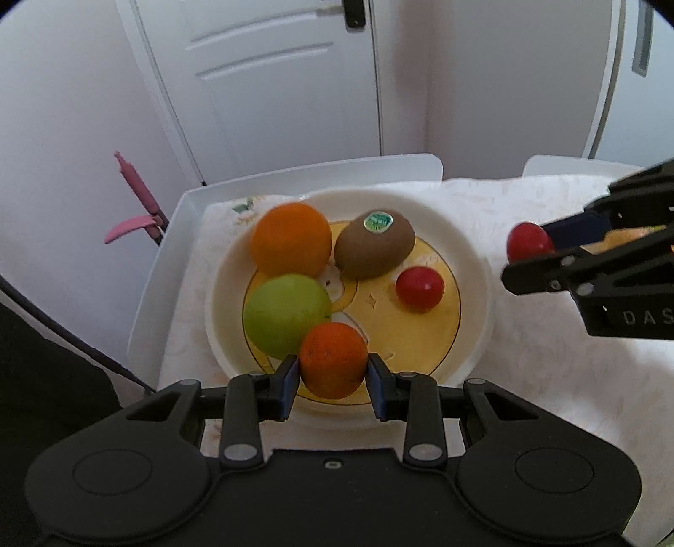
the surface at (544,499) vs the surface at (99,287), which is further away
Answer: the surface at (99,287)
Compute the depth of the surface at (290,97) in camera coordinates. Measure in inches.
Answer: 37.9 in
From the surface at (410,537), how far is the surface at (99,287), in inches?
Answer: 34.1 in
